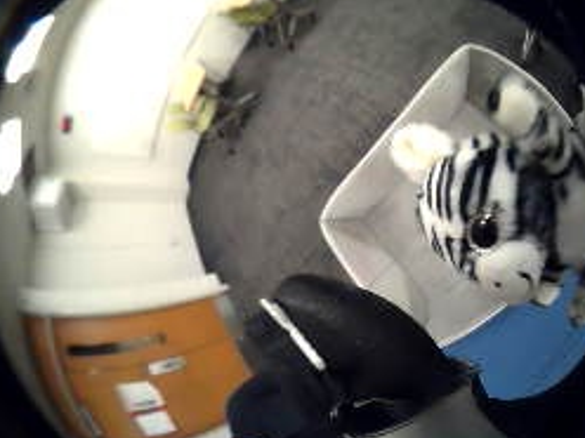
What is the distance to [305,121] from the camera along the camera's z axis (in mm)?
1230

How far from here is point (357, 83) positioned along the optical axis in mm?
960

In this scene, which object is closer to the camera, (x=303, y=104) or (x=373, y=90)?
(x=373, y=90)

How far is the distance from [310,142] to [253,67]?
1.27m

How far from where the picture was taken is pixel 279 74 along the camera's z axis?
1341 mm

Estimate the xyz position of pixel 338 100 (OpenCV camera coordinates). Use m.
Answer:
(0.327, -0.790, 1.056)

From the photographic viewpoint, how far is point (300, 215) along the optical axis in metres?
1.32

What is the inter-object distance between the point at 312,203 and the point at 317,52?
4.022 ft

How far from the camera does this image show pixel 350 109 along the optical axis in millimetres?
1020

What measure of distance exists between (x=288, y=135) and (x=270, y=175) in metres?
0.36

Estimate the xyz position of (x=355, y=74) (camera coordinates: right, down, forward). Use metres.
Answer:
(0.445, -0.951, 0.958)

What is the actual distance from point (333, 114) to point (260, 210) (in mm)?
974

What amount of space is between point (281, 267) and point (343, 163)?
0.91 meters

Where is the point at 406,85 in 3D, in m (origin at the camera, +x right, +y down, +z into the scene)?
(0.689, -0.740, 0.785)

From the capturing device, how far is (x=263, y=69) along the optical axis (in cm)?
145.9

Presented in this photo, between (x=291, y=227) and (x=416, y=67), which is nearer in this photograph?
(x=416, y=67)

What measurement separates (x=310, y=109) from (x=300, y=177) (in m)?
0.52

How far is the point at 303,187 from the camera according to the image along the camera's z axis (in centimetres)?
129.1

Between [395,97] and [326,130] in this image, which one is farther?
[326,130]

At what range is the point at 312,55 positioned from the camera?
1.12 metres

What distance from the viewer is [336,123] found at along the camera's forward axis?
109.2 cm
